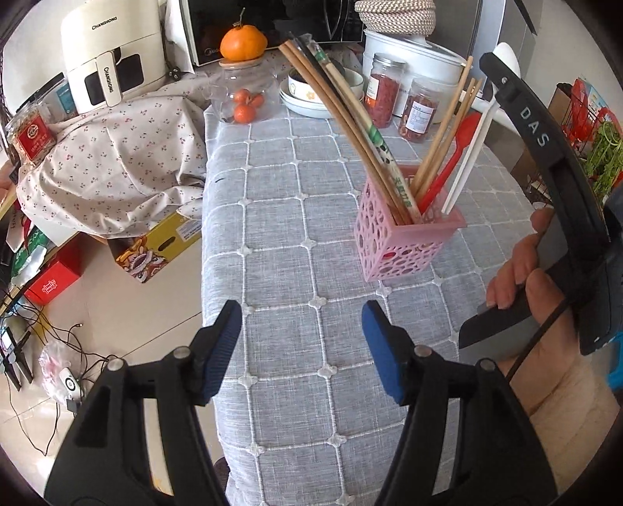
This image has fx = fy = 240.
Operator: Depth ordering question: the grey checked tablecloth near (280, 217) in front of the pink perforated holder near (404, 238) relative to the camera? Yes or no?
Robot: no
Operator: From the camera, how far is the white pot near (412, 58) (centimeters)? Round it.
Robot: 30 centimeters
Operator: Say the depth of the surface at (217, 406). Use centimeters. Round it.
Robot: 18 centimeters
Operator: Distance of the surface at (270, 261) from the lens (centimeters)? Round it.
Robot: 26 centimeters
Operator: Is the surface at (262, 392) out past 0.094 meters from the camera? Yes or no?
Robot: yes
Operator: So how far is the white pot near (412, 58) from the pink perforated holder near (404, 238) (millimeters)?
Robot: 372 millimeters
